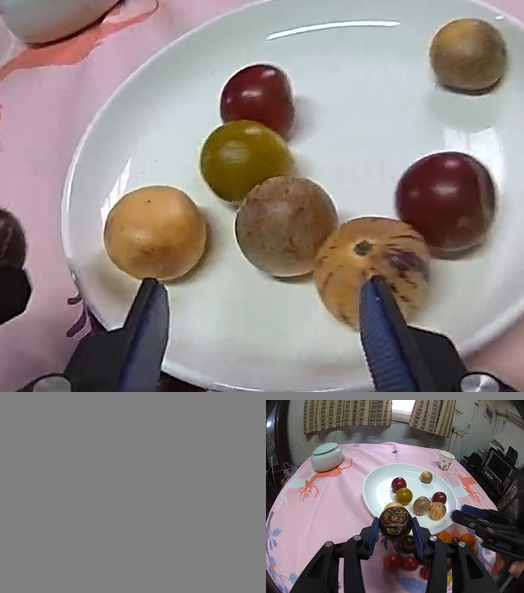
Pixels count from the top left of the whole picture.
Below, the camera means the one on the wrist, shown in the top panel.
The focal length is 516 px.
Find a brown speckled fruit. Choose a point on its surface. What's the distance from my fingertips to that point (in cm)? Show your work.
Where the fingertips would meet: at (271, 302), depth ≈ 12.9 cm
Brown speckled fruit: at (286, 228), depth ≈ 19.6 cm
Forward = object depth - fingertip depth = 19.6 - 12.9 = 6.7 cm
Right of the fingertips ≈ 0.7 cm
Down from the fingertips ≈ -1.1 cm
Distance = √(forward² + right² + down²) = √(6.7² + 0.7² + (-1.1)²) = 6.8 cm
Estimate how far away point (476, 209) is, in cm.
17.7
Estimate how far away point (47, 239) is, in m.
0.28
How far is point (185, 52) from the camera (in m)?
0.32
